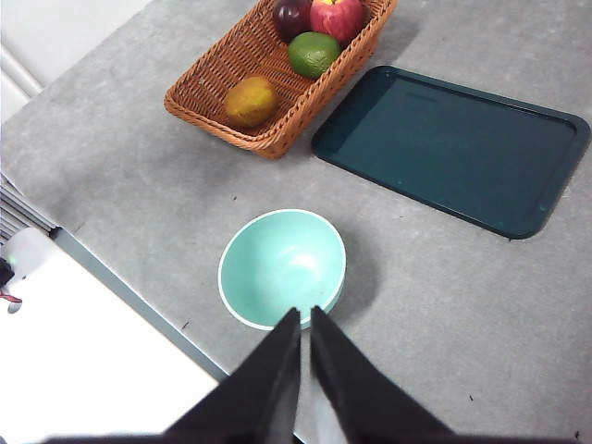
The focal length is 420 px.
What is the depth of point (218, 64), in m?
0.569
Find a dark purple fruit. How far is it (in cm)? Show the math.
Position in the image: (291, 16)
Edges: (275, 21), (309, 21)
Apparent size = 309 - 275 = 34 px
Physical size ~ 4.8 cm
Distance from the camera = focal length * physical size / apparent size = 420 * 4.8 / 34 = 59.3 cm
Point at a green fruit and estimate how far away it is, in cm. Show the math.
Position in the image: (313, 53)
Edges: (294, 70), (329, 35)
Apparent size = sqrt((329 - 294)**2 + (70 - 35)**2) = 49 px
Physical size ~ 6.0 cm
Distance from the camera = focal length * physical size / apparent size = 420 * 6.0 / 49 = 51.4 cm
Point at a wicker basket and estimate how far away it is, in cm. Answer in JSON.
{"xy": [208, 93], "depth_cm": 57.1}
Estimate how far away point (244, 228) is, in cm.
40.1
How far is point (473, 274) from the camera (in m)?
0.386
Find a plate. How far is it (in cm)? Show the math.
Position in the image: (453, 147)
Edges: (346, 96), (565, 186)
Apparent size = sqrt((565 - 346)**2 + (186 - 96)**2) = 237 px
Physical size ~ 27.0 cm
Distance from the camera = focal length * physical size / apparent size = 420 * 27.0 / 237 = 47.8 cm
